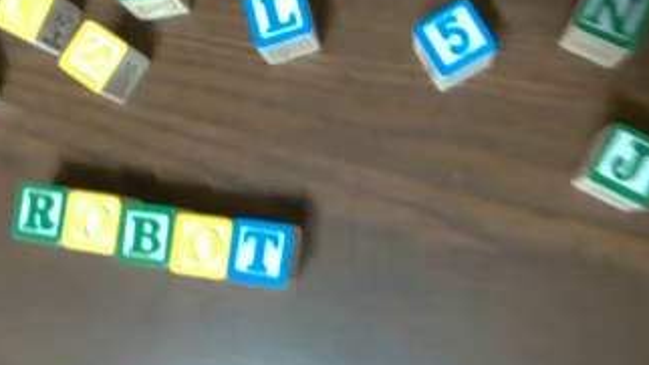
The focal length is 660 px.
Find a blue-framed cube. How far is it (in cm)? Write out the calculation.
Pixel: (454, 39)
Edges: (421, 64), (487, 24)
Apparent size = sqrt((487 - 421)^2 + (64 - 24)^2) = 77 px
Physical size ≈ 3.6 cm
Depth = focal length * physical size / apparent size = 660 * 3.6 / 77 = 30.9 cm
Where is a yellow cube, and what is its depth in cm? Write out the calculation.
Pixel: (202, 232)
Edges: (197, 277), (205, 217)
Apparent size = sqrt((205 - 197)^2 + (277 - 217)^2) = 61 px
Physical size ≈ 3.0 cm
Depth = focal length * physical size / apparent size = 660 * 3.0 / 61 = 32.5 cm
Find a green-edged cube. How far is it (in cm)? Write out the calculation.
Pixel: (623, 174)
Edges: (608, 203), (642, 134)
Apparent size = sqrt((642 - 608)^2 + (203 - 134)^2) = 77 px
Physical size ≈ 3.4 cm
Depth = focal length * physical size / apparent size = 660 * 3.4 / 77 = 29.1 cm
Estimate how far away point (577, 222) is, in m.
0.33
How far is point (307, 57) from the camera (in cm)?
35.7
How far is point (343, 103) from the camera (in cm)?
35.2
